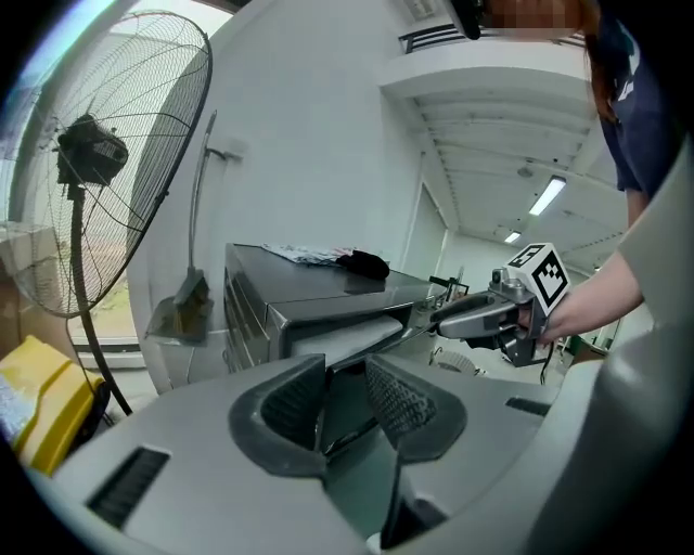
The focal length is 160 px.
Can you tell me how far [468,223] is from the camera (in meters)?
4.73

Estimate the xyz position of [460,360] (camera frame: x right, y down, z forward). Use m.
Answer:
(1.072, 0.802, 1.236)

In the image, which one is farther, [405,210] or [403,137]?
[405,210]

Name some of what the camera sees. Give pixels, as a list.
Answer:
- pedestal fan (99,164)

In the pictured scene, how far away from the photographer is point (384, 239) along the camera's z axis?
1776mm

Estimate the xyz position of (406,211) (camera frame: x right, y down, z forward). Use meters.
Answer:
(0.820, -0.834, 2.041)

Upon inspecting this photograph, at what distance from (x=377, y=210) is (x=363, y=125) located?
2.517 feet

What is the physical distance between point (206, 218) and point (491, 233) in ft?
19.88

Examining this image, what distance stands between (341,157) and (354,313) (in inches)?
46.77

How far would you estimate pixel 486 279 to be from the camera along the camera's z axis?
3970 millimetres

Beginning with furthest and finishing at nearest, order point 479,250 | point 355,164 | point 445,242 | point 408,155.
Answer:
point 445,242 → point 479,250 → point 408,155 → point 355,164

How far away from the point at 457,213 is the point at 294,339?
584.3 centimetres

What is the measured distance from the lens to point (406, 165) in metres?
1.72

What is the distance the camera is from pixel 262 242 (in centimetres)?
79.1

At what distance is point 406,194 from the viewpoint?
1.91 meters

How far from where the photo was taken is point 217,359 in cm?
51.5

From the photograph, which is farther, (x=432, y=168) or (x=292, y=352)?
(x=432, y=168)

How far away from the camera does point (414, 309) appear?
26.3cm
